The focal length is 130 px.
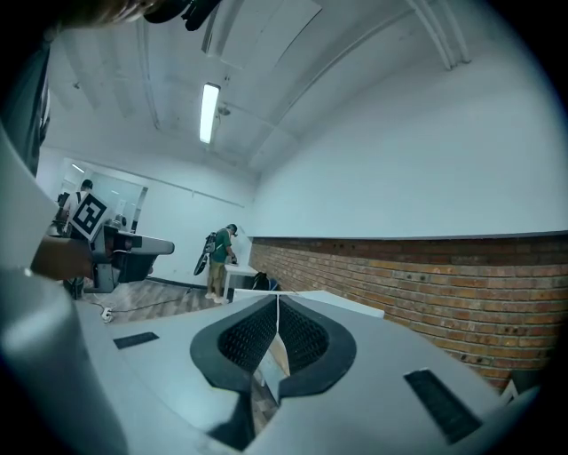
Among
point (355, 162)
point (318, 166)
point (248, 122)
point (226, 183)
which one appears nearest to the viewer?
point (355, 162)

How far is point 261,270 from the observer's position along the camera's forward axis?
7.972ft

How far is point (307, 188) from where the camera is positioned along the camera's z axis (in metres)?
1.590

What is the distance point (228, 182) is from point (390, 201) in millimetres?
3201

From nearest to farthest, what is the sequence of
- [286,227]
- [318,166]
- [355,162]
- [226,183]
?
[355,162]
[318,166]
[286,227]
[226,183]

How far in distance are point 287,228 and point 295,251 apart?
0.313 metres

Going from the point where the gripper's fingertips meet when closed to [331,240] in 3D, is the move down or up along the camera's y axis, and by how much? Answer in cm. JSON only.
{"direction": "down", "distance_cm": 6.8}

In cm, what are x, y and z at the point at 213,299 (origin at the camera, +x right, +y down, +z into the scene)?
(-135.0, 140.1, 228.0)

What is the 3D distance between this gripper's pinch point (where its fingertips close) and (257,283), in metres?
1.933

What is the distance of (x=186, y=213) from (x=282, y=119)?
2.622 metres

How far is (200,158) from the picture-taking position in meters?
2.695

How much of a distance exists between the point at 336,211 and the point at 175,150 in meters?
3.628

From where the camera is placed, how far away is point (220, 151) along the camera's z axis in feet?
9.491

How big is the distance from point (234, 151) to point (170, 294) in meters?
3.343

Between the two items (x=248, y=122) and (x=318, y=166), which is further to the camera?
(x=248, y=122)

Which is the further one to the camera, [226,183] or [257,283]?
[226,183]

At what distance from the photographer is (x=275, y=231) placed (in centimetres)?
201.6

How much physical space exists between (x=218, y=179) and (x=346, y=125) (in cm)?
281.9

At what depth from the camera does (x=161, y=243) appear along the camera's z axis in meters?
0.203

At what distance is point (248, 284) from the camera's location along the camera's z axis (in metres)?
2.778

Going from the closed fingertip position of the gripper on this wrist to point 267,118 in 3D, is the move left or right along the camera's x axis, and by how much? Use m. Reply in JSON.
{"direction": "left", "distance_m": 0.239}

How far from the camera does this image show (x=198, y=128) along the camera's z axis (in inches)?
89.59

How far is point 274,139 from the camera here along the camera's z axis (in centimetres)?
224.7

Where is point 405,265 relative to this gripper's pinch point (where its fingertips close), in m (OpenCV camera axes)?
(0.814, 0.191, 0.582)

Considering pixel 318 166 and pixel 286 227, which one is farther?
pixel 286 227

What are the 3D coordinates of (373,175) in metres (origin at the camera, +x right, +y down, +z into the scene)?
(0.706, -0.411, 0.894)

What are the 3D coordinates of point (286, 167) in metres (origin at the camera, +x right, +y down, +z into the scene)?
(0.064, -1.073, 2.257)
